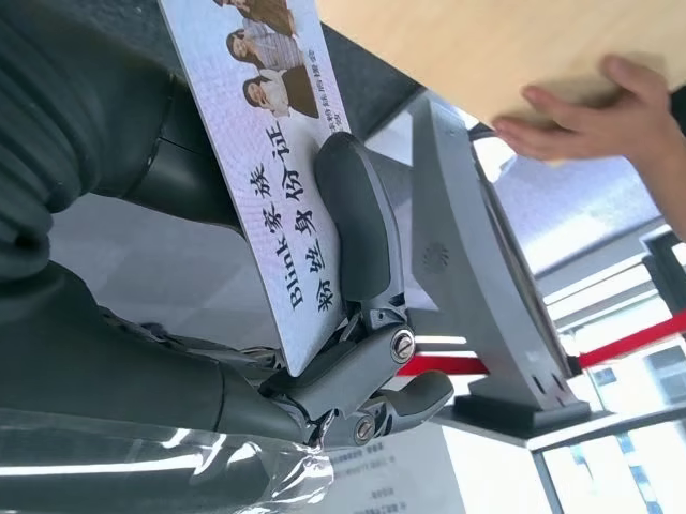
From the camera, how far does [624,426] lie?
319.9 centimetres

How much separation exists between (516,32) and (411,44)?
8.6cm

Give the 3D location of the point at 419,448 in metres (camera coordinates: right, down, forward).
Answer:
(0.532, 1.327, 3.142)

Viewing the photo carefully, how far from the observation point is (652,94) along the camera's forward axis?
1.351ft

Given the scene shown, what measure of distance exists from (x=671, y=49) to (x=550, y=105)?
12.1cm

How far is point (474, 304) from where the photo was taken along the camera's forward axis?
120.6 centimetres

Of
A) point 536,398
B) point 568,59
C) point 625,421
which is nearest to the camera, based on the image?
point 568,59

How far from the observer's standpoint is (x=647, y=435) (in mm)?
3090

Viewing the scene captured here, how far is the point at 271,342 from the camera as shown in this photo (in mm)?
3554

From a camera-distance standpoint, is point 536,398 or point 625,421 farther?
point 625,421

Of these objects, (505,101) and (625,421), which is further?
(625,421)

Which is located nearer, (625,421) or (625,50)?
(625,50)

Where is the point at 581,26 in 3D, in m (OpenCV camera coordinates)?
(0.192, -0.186, 0.360)

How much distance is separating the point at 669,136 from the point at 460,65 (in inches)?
9.45

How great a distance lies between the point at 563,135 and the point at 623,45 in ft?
0.290

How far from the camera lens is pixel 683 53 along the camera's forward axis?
1.348ft

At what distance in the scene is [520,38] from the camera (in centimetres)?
35.8

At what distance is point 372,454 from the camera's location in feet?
11.151

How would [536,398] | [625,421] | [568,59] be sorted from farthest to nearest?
1. [625,421]
2. [536,398]
3. [568,59]

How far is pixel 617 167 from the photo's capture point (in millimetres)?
2284

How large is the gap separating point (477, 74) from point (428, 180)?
1038 millimetres

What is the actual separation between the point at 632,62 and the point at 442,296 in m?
0.941

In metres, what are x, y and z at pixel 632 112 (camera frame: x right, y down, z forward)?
(0.277, -0.138, 0.423)
